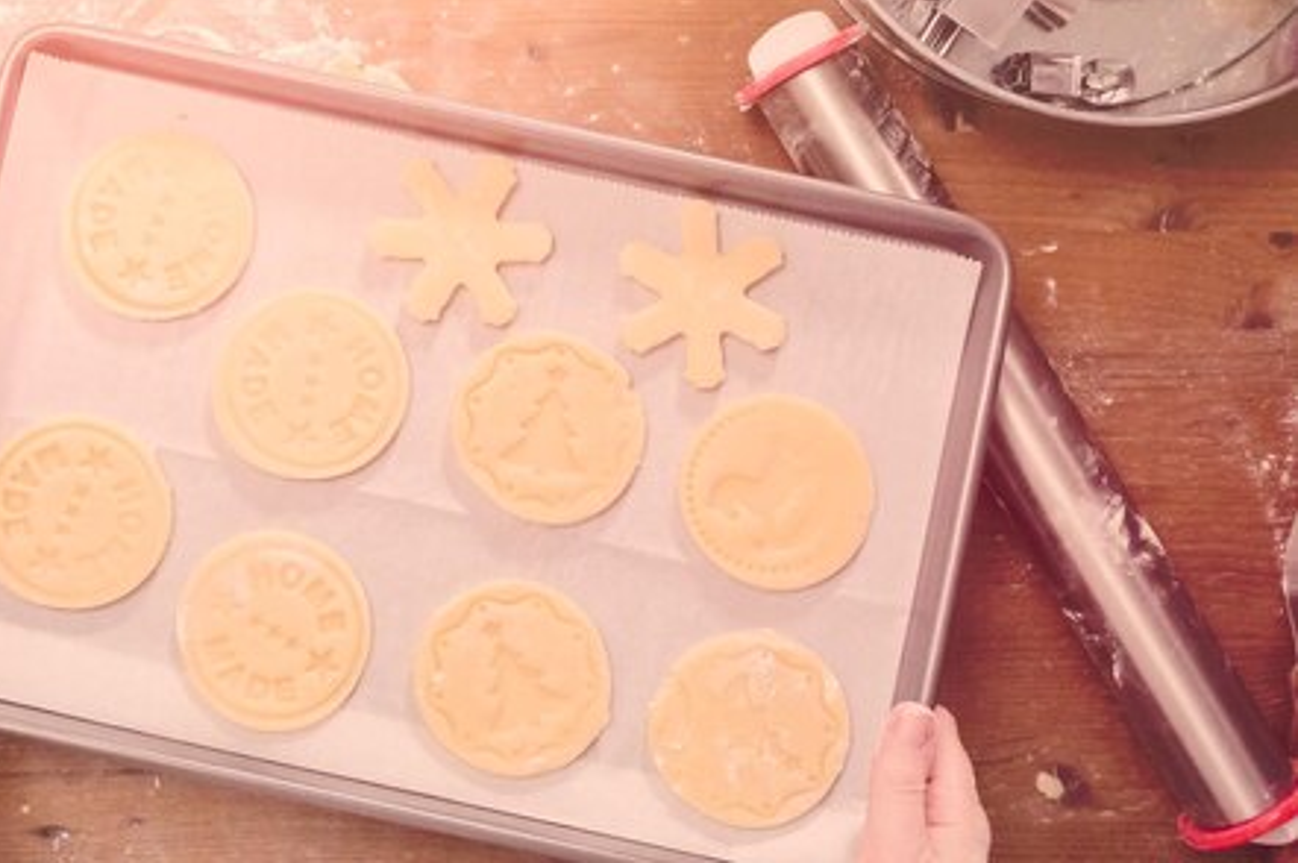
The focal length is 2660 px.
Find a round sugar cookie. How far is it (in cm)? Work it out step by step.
Pixel: (512, 679)
Edge pixels: (433, 620), (594, 738)
Size in the image = sqrt((594 - 433)^2 + (738 - 620)^2) = 200 px
True size: about 7.6 cm
Depth = focal length * true size / size in the image = 2660 * 7.6 / 200 = 101.1 cm
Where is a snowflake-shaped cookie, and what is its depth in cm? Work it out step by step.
Pixel: (703, 295)
Edge pixels: (700, 201), (703, 388)
Size in the image = sqrt((703 - 700)^2 + (388 - 201)^2) = 187 px
True size: about 7.2 cm
Depth = focal length * true size / size in the image = 2660 * 7.2 / 187 = 102.4 cm
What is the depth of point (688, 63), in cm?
106.5
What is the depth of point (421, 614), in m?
1.018
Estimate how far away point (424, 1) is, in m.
1.061
